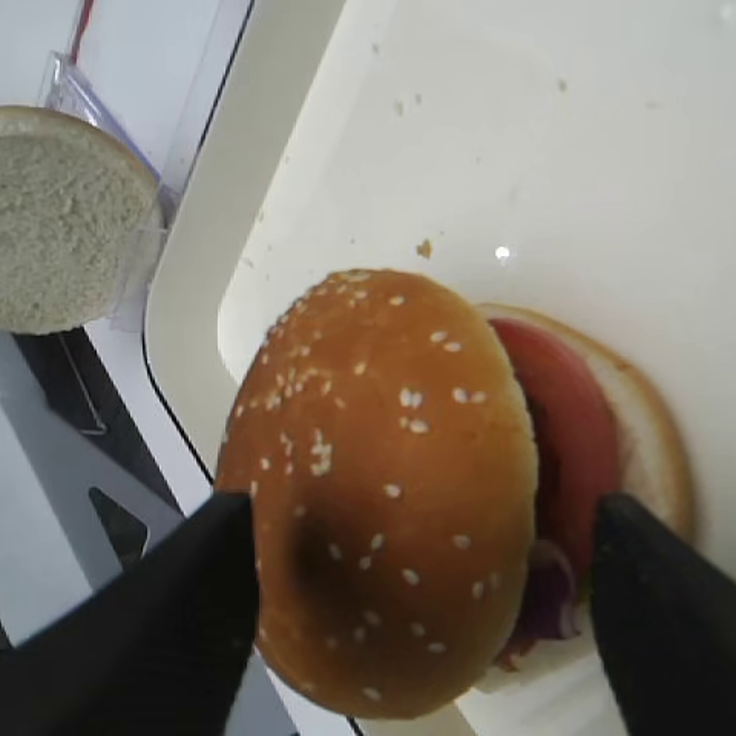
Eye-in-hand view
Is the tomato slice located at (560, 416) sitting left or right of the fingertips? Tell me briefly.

The tomato slice located at (560, 416)? right.

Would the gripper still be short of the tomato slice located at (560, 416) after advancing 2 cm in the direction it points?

yes

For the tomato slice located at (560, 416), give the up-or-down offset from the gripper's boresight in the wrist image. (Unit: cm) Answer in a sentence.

You need 0.6 cm up.

